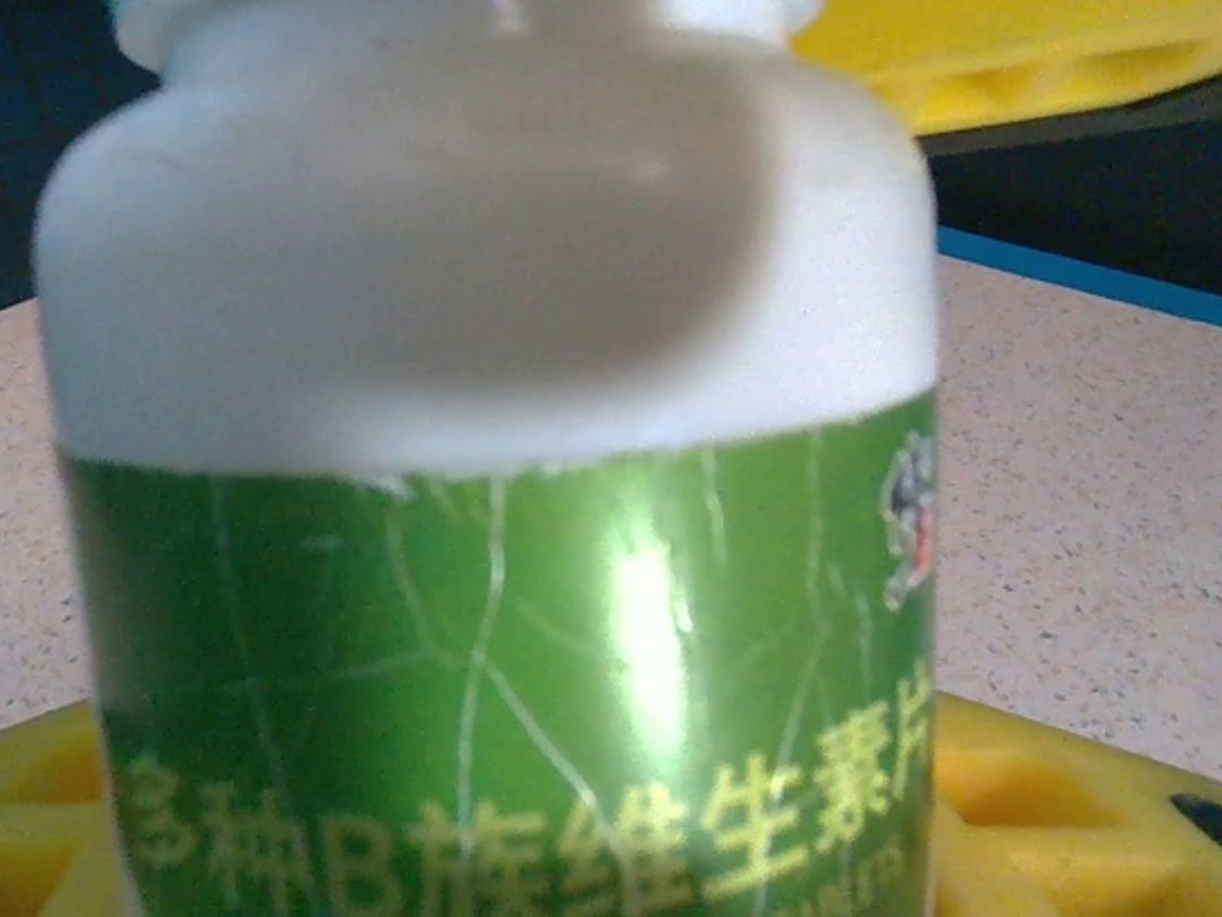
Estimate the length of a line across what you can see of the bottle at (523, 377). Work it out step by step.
Real size ≈ 5.4 cm
Edge pixels: (50, 377), (935, 377)
Size in the image = 935 − 50 = 885 px
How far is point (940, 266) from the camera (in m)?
0.550
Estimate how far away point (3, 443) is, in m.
0.412
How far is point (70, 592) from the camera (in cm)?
33.5
